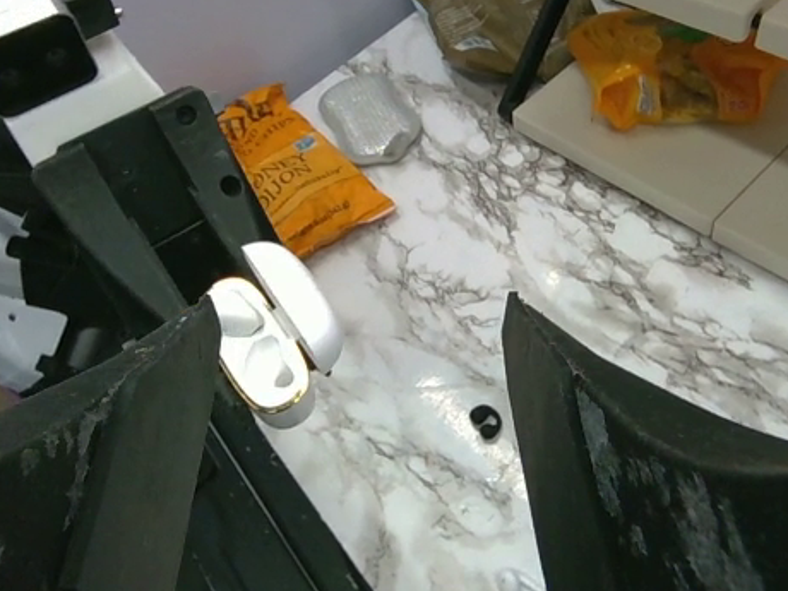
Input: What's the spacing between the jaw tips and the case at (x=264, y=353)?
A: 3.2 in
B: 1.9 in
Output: A: 3.2 in
